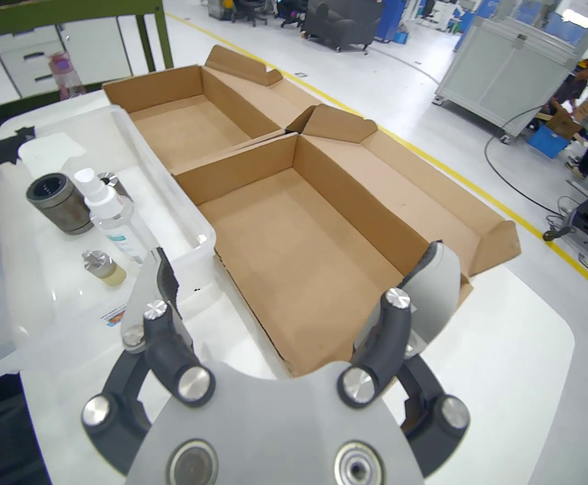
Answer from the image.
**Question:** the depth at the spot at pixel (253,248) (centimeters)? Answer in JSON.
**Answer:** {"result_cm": 31.5}

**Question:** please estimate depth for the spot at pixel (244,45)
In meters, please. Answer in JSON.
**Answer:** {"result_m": 2.690}

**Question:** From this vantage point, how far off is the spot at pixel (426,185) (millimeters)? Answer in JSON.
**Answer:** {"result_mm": 441}

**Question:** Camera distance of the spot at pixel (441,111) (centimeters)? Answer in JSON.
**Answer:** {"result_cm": 227.5}

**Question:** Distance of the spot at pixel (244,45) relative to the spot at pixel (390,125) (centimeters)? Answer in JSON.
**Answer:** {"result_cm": 219.3}

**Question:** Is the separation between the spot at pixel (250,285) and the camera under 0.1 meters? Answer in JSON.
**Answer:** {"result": false}

